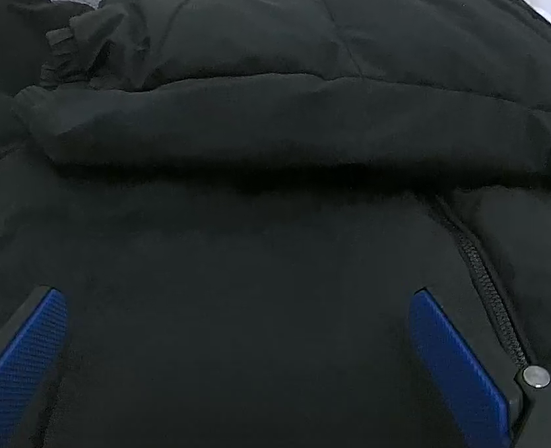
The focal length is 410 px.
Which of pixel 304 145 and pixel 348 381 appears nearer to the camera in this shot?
pixel 348 381

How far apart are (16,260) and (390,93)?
20.5 centimetres

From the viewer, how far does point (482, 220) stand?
7.15 inches

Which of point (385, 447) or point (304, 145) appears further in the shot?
point (304, 145)

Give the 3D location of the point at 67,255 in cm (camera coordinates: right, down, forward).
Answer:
(-9.5, 1.7, 17.0)

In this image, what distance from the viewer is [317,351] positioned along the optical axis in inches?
5.40

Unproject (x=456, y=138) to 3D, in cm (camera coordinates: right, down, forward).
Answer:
(9.5, -4.1, 19.3)

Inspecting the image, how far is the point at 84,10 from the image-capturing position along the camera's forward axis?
0.980ft

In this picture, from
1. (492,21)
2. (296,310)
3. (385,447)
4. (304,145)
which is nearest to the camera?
(385,447)

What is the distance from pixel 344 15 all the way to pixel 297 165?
0.104 m

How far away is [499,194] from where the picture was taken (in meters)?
0.199

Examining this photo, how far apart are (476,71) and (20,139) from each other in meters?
0.285

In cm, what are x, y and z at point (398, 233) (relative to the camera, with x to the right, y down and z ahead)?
(5.5, 0.5, 17.8)

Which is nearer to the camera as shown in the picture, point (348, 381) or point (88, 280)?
point (348, 381)

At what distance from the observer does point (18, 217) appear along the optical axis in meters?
0.182

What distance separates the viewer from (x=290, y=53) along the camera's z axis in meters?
0.204

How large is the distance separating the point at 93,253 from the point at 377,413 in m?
0.136

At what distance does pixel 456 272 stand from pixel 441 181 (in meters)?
0.057

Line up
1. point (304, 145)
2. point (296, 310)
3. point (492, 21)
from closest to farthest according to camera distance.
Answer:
point (296, 310)
point (304, 145)
point (492, 21)

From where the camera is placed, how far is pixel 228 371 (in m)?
0.133

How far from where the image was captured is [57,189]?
0.195 metres

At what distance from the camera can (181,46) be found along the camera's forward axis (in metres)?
0.203

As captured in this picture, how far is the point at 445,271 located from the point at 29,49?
12.26 inches
